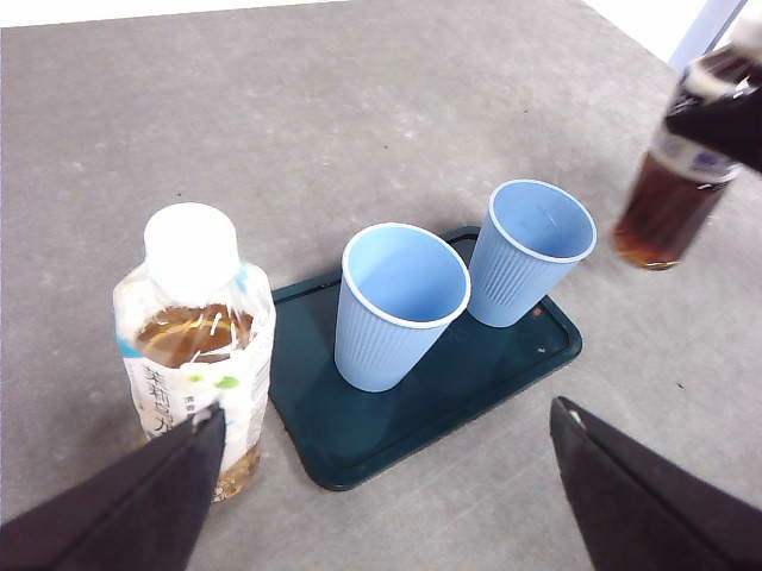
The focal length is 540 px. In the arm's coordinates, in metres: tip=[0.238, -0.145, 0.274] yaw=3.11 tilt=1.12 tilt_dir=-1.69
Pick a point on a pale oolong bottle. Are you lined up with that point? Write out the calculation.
Pale oolong bottle: at (194, 309)
Spot straight below the gripper: below the image
Gap right in the image ≈ -0.065 m
Gap up in the image ≈ 0.070 m
Image right, in the arm's axes = (cos(yaw), sin(yaw)) = (cos(3.11), sin(3.11)) = (-1.000, 0.032)
Image up, in the arm's axes = (-sin(yaw), cos(yaw)) = (-0.032, -1.000)
Move = gap right · image right + gap up · image up = -0.065 · (-1.000, 0.032) + 0.070 · (-0.032, -1.000) = (0.063, -0.072) m
Goal = tip + move = (0.238, -0.145) + (0.063, -0.072) = (0.301, -0.217) m
Distance to move = √(0.063² + (-0.072)²) = 0.096 m
Lined up (within 0.02 m)? 0.096 ≥ 0.02, so no
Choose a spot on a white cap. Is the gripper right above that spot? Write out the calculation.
White cap: at (192, 246)
Spot straight below the gripper: below the image
Gap right in the image ≈ -0.065 m
Gap up in the image ≈ 0.078 m
Image right, in the arm's axes = (cos(yaw), sin(yaw)) = (cos(3.11), sin(3.11)) = (-1.000, 0.032)
Image up, in the arm's axes = (-sin(yaw), cos(yaw)) = (-0.032, -1.000)
Move = gap right · image right + gap up · image up = -0.065 · (-1.000, 0.032) + 0.078 · (-0.032, -1.000) = (0.063, -0.080) m
Goal = tip + move = (0.238, -0.145) + (0.063, -0.080) = (0.301, -0.225) m
Distance to move = √(0.063² + (-0.080)²) = 0.102 m
Lined up (within 0.02 m)? 0.102 ≥ 0.02, so no
